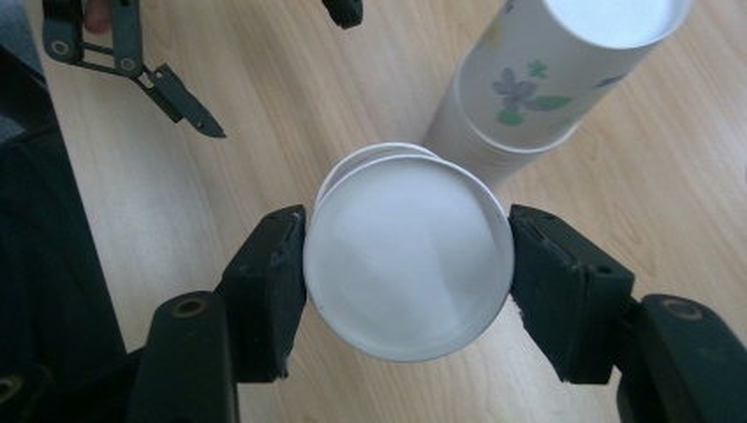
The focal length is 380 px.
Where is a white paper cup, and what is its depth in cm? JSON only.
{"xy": [407, 247], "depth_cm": 9.1}
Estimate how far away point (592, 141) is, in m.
0.307
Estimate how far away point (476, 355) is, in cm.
27.6
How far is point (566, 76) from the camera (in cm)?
14.6
